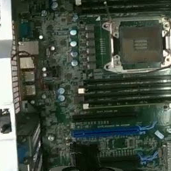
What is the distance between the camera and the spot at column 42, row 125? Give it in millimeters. Roughly 352 millimeters
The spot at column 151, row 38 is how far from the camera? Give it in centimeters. Roughly 35.5 centimeters
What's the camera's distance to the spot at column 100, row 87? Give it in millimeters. Roughly 352 millimeters
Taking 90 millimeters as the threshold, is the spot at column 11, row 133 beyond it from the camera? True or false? True
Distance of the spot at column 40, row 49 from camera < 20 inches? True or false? True
